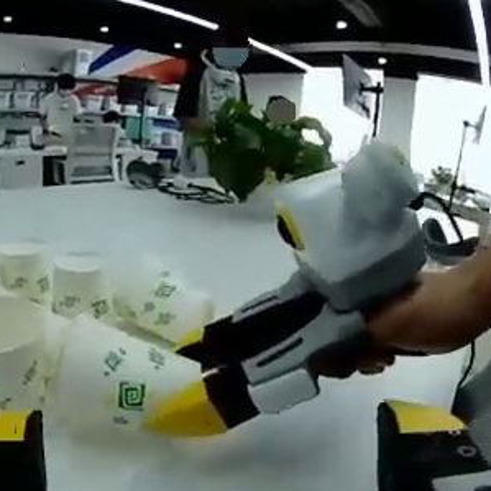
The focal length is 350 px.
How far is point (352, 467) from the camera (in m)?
0.199
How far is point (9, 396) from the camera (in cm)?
17.7
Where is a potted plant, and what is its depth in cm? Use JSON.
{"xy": [253, 150], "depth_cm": 76.6}
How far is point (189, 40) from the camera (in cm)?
561.6
